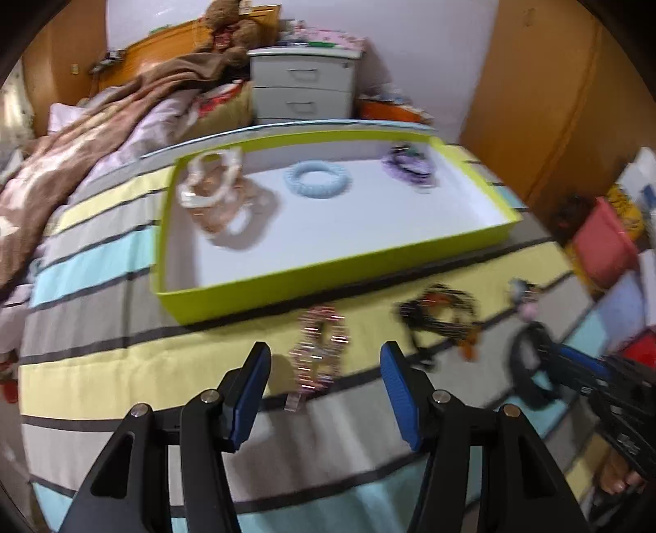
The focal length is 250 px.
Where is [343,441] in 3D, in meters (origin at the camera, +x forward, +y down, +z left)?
(0.106, 0.079, -0.010)

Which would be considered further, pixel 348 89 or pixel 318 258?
pixel 348 89

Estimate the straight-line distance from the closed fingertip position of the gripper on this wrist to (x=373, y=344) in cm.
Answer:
2.9

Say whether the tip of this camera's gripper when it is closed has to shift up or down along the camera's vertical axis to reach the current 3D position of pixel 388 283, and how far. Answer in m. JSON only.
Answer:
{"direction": "up", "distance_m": 0.034}

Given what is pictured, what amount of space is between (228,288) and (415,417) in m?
0.096

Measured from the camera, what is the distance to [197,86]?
0.605m

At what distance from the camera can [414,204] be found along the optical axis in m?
0.210

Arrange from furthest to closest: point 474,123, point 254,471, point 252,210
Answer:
point 474,123
point 252,210
point 254,471

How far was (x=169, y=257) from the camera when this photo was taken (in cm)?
13.5

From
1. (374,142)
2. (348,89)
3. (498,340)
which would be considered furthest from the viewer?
(348,89)

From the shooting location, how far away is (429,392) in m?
0.079

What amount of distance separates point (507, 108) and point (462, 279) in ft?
3.232

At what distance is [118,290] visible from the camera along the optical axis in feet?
0.449

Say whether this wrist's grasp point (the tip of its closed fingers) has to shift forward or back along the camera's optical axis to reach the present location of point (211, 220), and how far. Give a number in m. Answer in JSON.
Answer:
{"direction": "forward", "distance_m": 0.021}

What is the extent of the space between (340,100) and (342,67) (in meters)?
0.141

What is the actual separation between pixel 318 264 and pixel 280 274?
19mm

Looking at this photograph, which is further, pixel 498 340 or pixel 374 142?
pixel 374 142

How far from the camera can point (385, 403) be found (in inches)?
4.68

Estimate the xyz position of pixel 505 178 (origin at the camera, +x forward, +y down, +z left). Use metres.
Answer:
(0.678, -0.374, -0.651)

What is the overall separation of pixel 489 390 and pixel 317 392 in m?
0.108

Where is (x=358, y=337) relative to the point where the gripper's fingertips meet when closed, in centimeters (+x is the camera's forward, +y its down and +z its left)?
(0.8, -0.4, -1.9)

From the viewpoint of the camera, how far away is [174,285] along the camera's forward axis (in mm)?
132

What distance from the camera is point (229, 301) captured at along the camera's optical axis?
0.123 m

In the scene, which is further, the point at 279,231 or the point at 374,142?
the point at 374,142

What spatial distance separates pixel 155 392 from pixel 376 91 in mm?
1389

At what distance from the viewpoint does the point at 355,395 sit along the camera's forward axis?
0.120 m

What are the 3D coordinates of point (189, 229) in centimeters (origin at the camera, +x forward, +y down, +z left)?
(16.9, -4.0, 10.2)
